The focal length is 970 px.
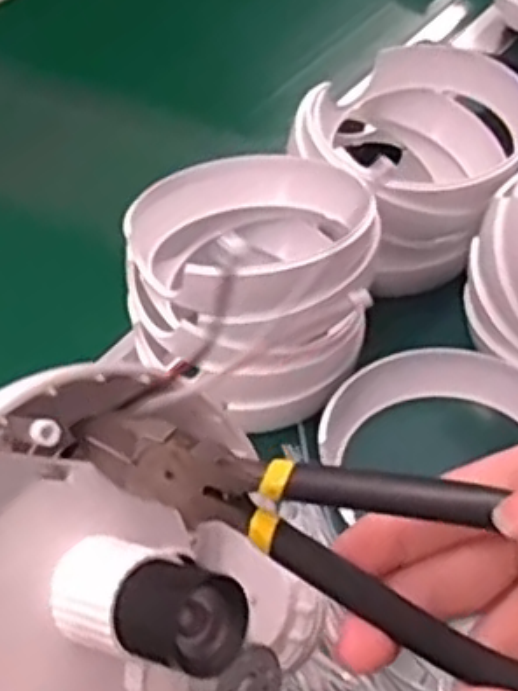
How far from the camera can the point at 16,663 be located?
244 mm

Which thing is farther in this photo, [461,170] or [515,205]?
[461,170]

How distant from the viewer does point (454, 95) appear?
1.837 feet

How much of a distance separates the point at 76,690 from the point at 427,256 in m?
0.330

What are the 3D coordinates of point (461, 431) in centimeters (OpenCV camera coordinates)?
(10.1, 4.2, 48.9)

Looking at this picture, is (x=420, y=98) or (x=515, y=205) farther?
(x=420, y=98)

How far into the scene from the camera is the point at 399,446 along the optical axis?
1.595 feet

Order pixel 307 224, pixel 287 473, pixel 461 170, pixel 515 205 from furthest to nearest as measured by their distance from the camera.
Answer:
pixel 461 170 → pixel 307 224 → pixel 515 205 → pixel 287 473

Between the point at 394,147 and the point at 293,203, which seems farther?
the point at 394,147

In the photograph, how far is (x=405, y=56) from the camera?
1.810ft

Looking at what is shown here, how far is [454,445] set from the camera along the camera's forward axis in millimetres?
488

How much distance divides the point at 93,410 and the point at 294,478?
59 mm

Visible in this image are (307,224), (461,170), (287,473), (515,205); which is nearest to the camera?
(287,473)

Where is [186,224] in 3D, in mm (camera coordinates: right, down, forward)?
(-36, -60, 479)

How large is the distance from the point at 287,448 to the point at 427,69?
0.234 metres

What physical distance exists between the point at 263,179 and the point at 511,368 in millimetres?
154

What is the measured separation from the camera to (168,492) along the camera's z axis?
0.248 metres

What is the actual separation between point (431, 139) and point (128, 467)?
386 mm

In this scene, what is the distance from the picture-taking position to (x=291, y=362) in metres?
0.467

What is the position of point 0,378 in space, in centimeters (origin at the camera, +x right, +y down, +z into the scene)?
(-23.1, 2.9, 87.8)

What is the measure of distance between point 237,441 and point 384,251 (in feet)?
0.884

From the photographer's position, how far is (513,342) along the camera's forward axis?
46.9 centimetres

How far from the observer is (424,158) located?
0.589m
